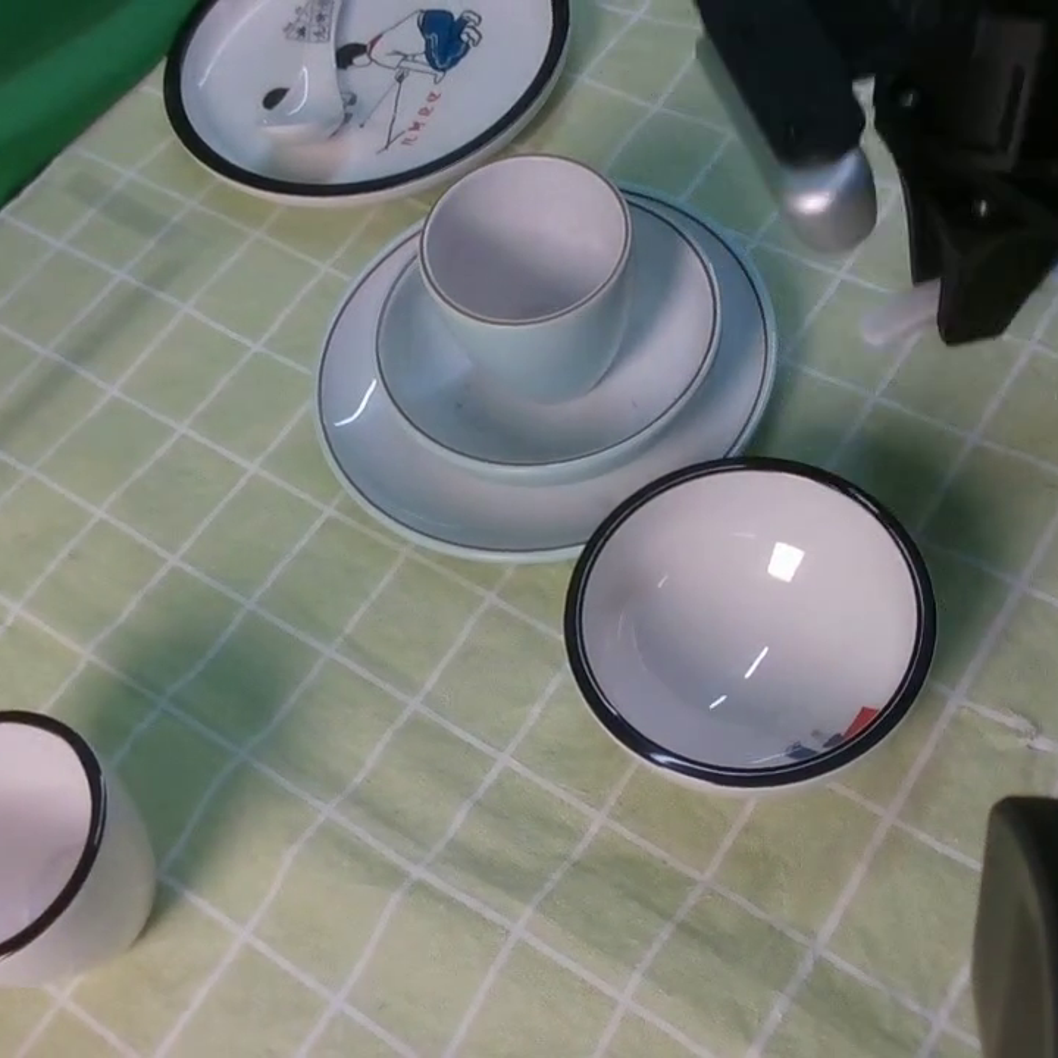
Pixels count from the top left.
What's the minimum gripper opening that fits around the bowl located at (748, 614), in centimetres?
Approx. 11.3cm.
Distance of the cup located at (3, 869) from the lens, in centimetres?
Approx. 41.8cm.
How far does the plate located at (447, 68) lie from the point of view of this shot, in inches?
Approx. 24.3in.
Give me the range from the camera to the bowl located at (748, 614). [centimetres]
Approx. 44.1cm.
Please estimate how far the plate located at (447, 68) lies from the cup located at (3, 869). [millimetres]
Approx. 397mm.
